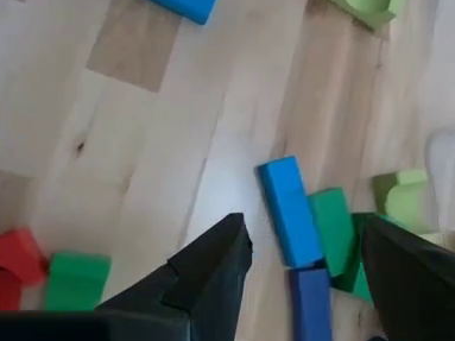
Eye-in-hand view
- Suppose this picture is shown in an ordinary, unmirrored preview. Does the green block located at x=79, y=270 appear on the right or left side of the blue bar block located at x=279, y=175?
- left
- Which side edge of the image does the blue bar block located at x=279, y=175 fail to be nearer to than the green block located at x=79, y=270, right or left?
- left
